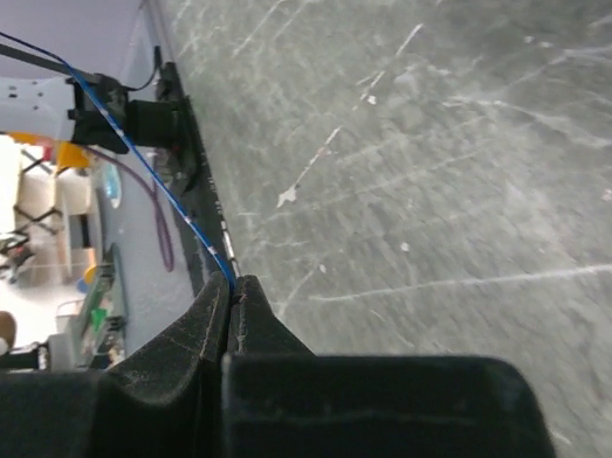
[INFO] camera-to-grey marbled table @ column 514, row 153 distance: 29 centimetres.
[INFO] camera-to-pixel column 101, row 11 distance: 82 centimetres.
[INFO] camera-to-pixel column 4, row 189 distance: 286 centimetres.
